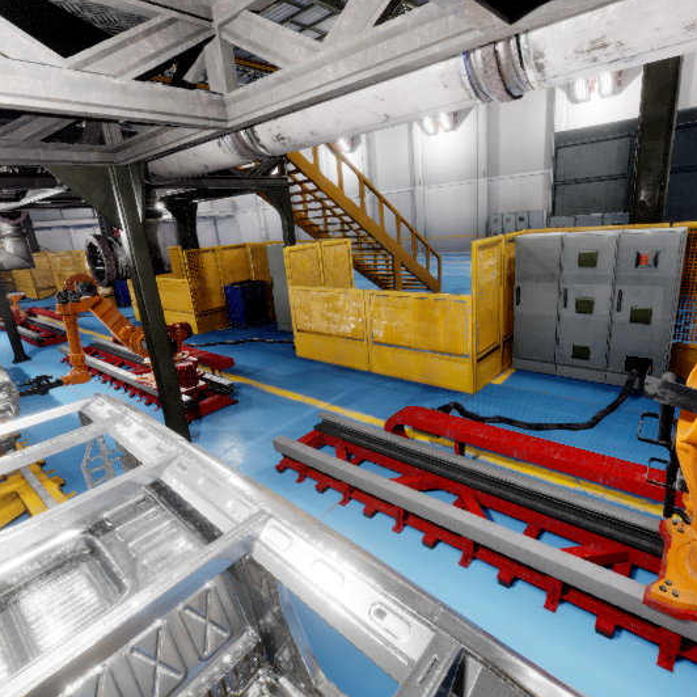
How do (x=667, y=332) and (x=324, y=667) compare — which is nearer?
(x=324, y=667)

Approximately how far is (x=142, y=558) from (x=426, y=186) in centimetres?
2633

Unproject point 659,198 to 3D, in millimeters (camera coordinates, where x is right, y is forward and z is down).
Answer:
(4862, 6424, -2349)

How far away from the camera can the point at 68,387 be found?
833 cm

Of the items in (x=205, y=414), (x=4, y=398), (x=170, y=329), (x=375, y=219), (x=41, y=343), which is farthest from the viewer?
(x=375, y=219)

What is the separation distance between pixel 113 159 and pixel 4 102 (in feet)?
7.89

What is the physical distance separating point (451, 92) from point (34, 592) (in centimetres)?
338

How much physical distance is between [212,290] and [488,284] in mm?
8017

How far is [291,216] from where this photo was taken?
28.1 ft

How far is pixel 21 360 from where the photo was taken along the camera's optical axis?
10.4 metres

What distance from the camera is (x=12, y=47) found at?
2.09 m

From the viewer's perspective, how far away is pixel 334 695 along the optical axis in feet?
6.47

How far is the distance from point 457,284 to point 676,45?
46.0 feet

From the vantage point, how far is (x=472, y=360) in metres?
6.17

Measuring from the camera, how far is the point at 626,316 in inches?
228

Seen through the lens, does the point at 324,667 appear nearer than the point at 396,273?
Yes

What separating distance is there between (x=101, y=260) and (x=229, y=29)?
3.07m

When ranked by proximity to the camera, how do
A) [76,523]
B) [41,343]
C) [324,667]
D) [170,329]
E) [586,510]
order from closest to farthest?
[76,523]
[324,667]
[586,510]
[170,329]
[41,343]

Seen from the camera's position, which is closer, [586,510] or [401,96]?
[401,96]

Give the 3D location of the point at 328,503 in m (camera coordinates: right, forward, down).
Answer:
(-0.20, 4.22, 1.54)

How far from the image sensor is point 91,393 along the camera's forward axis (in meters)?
7.86

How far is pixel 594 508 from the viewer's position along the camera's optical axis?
3.26 metres

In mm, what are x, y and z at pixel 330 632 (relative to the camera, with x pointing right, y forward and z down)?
(-118, 2921, 1948)
